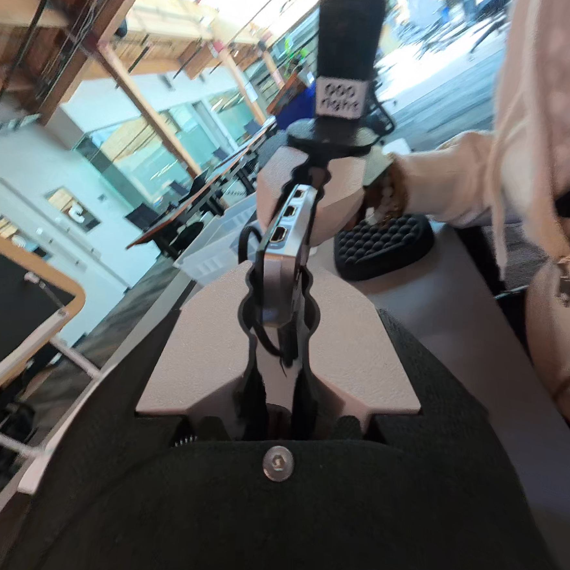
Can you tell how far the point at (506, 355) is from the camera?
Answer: That's 18.4 cm.
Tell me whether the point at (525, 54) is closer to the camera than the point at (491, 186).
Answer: yes
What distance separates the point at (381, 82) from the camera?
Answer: The camera is 477.6 cm from the point at (381, 82).
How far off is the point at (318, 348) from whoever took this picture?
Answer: Around 7.9 cm.
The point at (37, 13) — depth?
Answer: The camera is 272.8 cm from the point at (37, 13).
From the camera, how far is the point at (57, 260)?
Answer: It's about 408.5 cm away.
